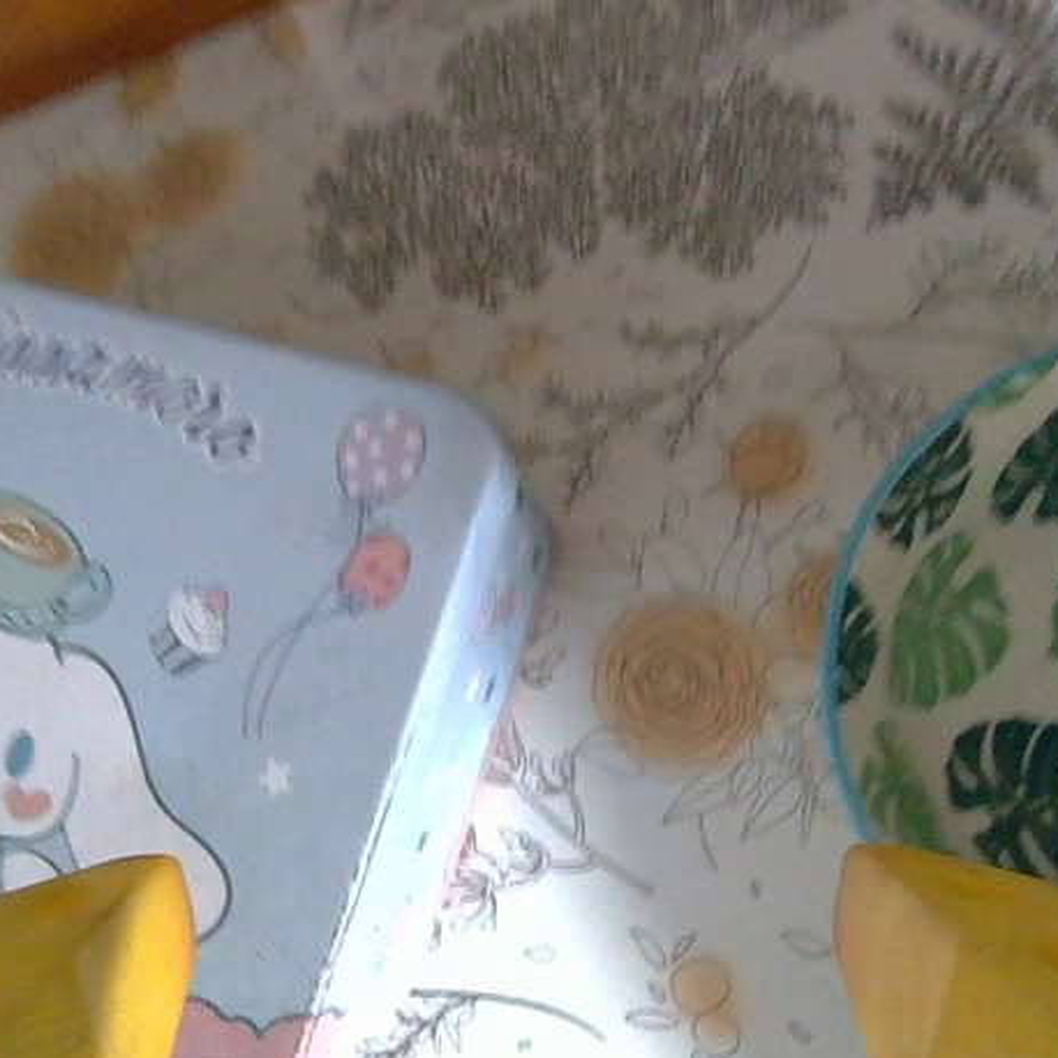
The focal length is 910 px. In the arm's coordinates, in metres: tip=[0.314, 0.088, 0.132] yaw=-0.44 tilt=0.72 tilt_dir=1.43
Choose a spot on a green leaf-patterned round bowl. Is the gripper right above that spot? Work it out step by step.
Green leaf-patterned round bowl: at (1052, 671)
Spot straight below the gripper: (639, 833)
Error right in the picture ≈ 0.086 m
Error up in the picture ≈ 0.032 m
Picture right, in the arm's axes = (cos(yaw), sin(yaw)) = (cos(-0.44), sin(-0.44)) = (0.905, -0.426)
Picture up, in the arm's axes = (-sin(yaw), cos(yaw)) = (0.426, 0.905)
Move = error right × picture right + error up × picture up = 0.086 × (0.905, -0.426) + 0.032 × (0.426, 0.905) = (0.091, -0.008) m
Goal = tip + move = (0.314, 0.088) + (0.091, -0.008) = (0.405, 0.080) m
Length of the move = √(0.091² + (-0.008)²) = 0.091 m
Lined up (within 0.02 m)? 0.091 ≥ 0.02, so no
